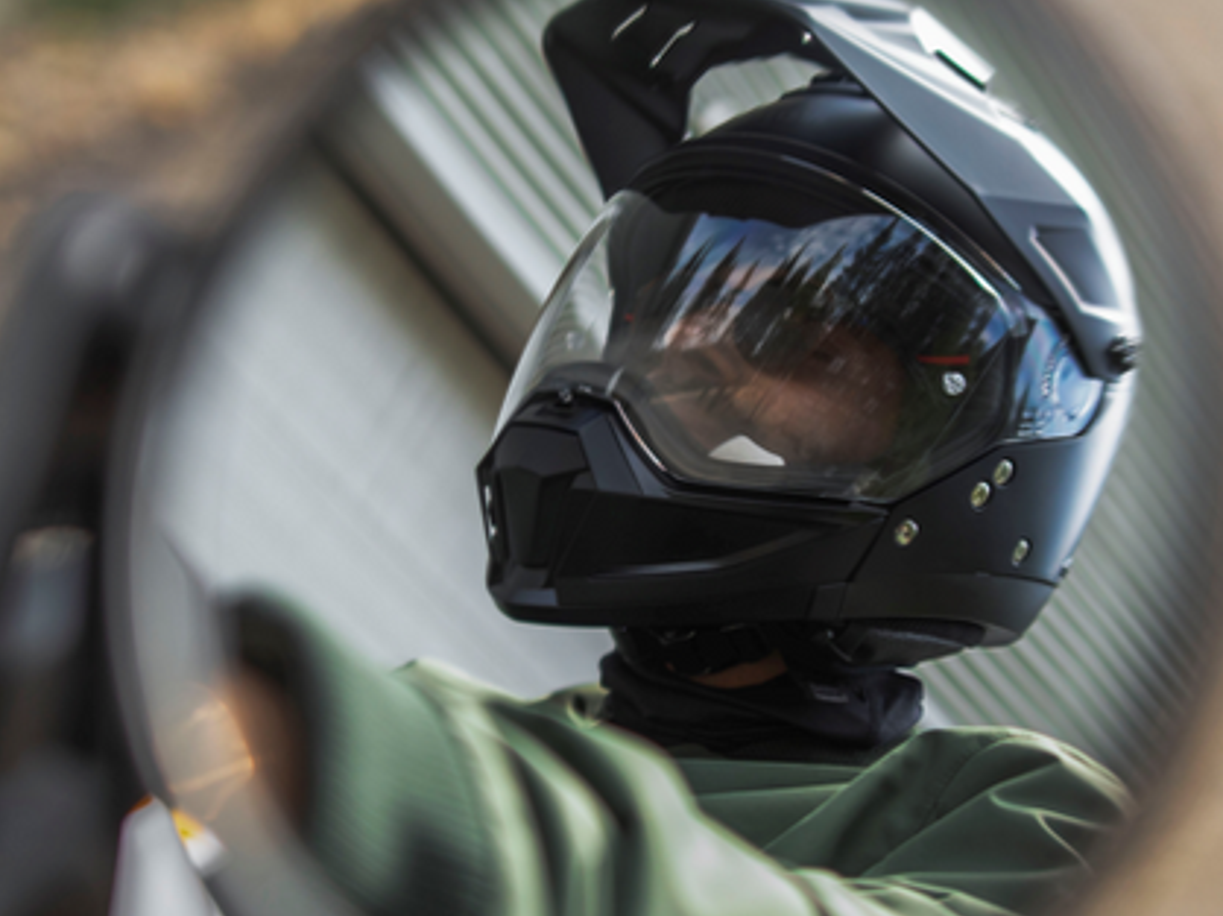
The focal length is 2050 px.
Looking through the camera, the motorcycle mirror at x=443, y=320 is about 19.0 cm away.
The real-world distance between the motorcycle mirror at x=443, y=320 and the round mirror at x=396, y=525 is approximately 1.9 cm.
